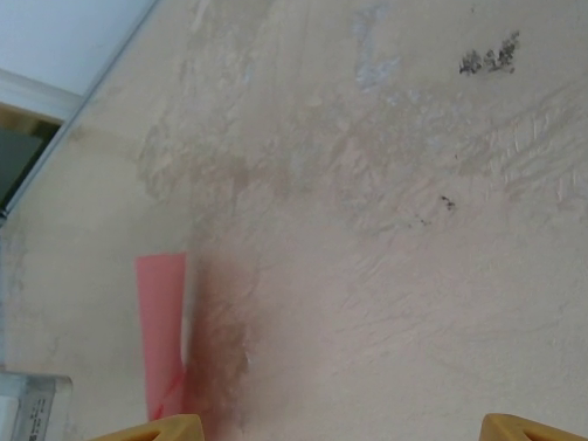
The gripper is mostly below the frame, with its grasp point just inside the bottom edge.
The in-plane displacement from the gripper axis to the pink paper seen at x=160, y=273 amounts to 14.0cm to the left and 8.8cm down.
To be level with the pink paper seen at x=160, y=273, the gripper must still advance 24.2cm.
